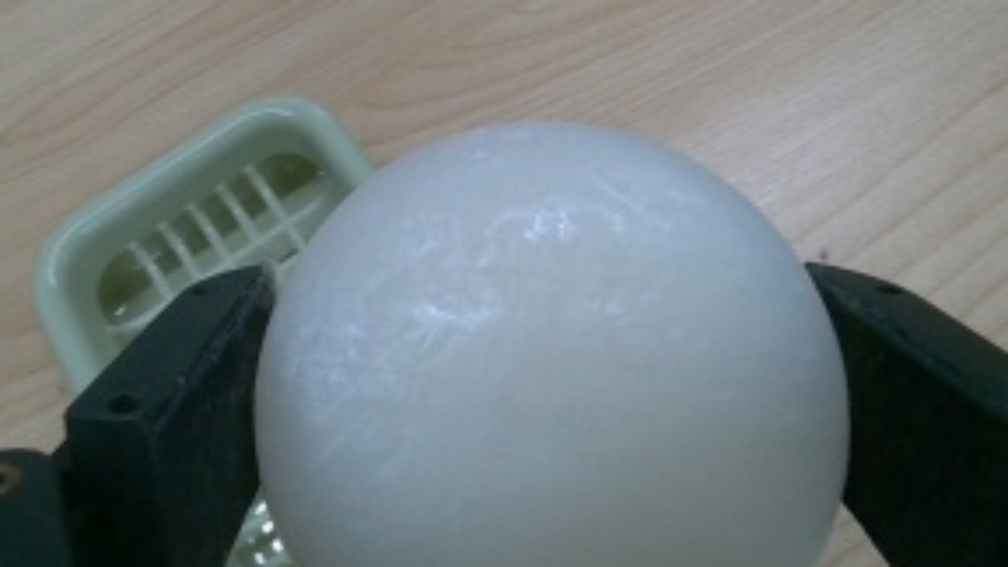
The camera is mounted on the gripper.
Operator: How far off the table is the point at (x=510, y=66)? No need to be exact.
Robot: ~0 inches
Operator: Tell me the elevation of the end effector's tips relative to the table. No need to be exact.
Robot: ~3 inches
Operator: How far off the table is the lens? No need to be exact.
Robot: ~8 inches
